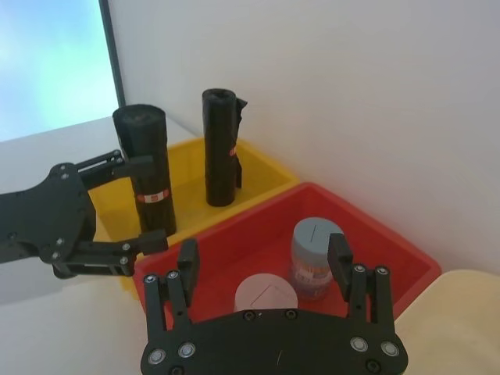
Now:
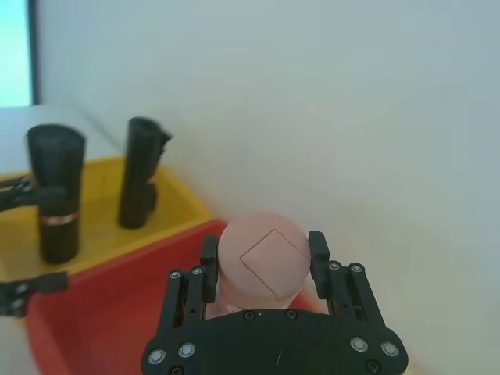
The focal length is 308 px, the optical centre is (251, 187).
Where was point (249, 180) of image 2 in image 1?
[335, 136]
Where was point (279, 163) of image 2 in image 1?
[368, 107]
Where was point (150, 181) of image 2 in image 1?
[232, 153]
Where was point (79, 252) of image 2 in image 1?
[176, 231]
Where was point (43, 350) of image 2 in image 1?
hidden
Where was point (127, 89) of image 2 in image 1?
[198, 75]
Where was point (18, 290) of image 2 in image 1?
[123, 248]
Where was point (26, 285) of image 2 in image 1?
[129, 244]
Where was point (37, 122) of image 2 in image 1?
hidden
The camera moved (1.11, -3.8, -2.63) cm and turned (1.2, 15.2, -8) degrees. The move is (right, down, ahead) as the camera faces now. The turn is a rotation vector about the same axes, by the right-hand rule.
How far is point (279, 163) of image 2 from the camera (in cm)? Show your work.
In image 1: (368, 107)
Lens distortion: small
Without the rotation = (368, 107) rotated by (-1.2, -15.2, 8) degrees = (290, 129)
Shift in y = 129 − 163 = -34 px
Pixels from centre = 129 − 187 = -58 px
Depth = (focal length × move down − pixels from centre × move ahead) ÷ shift = (308 × (-3.8) − (-58) × (-2.63)) ÷ (-34) = (-1170.4 − 152.54) ÷ (-34) = -1322.94 ÷ (-34) = 38.9 cm
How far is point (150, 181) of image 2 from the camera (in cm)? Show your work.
In image 1: (232, 153)
Lens distortion: small
Without the rotation = (232, 153) rotated by (-1.2, -15.2, 8) degrees = (152, 150)
Shift in y = 150 − 181 = -31 px
Pixels from centre = 150 − 187 = -37 px
Depth = (focal length × move down − pixels from centre × move ahead) ÷ shift = (308 × (-3.8) − (-37) × (-2.63)) ÷ (-31) = (-1170.4 − 97.31) ÷ (-31) = -1267.71 ÷ (-31) = 40.9 cm
